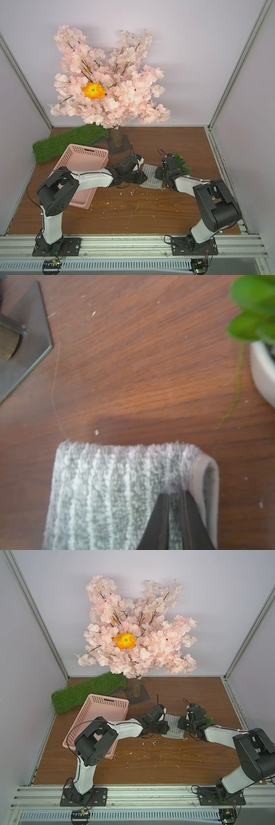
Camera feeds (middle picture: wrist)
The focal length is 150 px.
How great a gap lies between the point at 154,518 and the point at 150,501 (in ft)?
0.090

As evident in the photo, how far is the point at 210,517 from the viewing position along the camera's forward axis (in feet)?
0.283

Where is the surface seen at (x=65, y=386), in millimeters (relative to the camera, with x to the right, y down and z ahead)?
(-85, -30, 210)

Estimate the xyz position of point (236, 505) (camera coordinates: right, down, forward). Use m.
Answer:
(0.064, 0.056, 0.088)

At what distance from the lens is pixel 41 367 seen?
24.8 centimetres

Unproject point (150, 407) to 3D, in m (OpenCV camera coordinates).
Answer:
(0.013, -0.005, 0.136)

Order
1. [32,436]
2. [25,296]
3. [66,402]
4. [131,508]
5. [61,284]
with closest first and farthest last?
1. [131,508]
2. [66,402]
3. [32,436]
4. [61,284]
5. [25,296]

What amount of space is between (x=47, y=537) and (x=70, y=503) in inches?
1.38

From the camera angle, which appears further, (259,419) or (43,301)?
(43,301)

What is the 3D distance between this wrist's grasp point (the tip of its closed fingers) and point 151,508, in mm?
13

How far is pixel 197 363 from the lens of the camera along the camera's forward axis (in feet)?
0.386

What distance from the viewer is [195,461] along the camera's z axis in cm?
8.5

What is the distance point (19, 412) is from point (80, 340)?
13.8cm

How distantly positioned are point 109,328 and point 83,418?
0.320 feet

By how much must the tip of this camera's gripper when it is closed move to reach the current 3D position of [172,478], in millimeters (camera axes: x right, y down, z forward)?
(2, -14, -2)

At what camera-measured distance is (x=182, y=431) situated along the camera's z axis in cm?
11.6

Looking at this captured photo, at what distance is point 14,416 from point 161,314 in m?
0.250

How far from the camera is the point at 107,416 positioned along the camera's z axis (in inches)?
6.41

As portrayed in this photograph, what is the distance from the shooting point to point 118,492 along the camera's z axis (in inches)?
4.32

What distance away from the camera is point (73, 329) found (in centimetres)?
22.2

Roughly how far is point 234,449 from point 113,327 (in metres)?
0.166

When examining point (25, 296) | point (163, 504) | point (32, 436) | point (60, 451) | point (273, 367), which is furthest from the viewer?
point (25, 296)

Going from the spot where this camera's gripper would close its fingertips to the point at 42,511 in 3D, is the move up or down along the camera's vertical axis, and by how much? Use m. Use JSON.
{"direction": "down", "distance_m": 0.051}

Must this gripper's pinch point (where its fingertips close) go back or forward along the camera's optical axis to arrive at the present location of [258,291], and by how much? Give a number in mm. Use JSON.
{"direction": "back", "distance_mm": 44}

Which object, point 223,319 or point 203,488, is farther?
point 223,319

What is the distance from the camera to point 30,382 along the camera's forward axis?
10.12 inches

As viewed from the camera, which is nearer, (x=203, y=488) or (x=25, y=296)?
(x=203, y=488)
